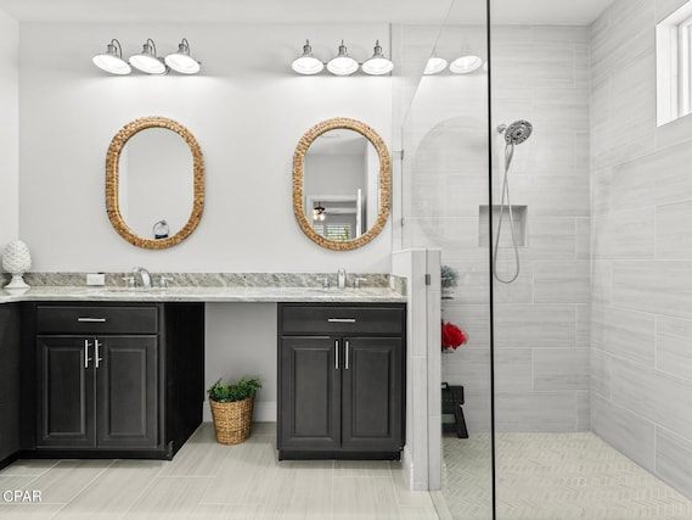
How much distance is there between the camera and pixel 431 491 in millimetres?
2245

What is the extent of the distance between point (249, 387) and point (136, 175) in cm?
155

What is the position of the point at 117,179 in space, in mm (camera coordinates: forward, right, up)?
(3210, -1482, 521)

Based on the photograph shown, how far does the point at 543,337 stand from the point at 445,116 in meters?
0.98

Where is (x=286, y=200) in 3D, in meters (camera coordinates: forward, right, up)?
(3.24, -0.39, 0.39)

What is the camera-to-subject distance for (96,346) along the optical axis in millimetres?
2535

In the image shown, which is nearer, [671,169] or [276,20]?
[671,169]

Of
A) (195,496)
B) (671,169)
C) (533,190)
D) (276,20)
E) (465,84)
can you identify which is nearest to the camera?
(671,169)

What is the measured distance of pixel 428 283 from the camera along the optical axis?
2.18 metres

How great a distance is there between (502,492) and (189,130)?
9.25 feet

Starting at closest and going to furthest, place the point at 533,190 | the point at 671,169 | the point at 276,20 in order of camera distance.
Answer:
the point at 671,169
the point at 533,190
the point at 276,20

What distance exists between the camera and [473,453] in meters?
1.49

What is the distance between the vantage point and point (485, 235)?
1314 mm

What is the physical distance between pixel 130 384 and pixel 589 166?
238 centimetres

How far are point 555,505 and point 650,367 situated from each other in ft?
1.25

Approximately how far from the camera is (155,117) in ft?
10.6

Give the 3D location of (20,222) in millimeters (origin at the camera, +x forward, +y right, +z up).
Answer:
(3216, -2120, 245)

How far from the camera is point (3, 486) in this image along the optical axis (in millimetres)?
2293

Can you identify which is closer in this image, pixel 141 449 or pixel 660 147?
pixel 660 147

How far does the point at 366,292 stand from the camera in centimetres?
283

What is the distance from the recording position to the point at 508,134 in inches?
44.9

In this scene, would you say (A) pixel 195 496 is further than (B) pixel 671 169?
Yes

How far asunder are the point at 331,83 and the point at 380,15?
508 millimetres
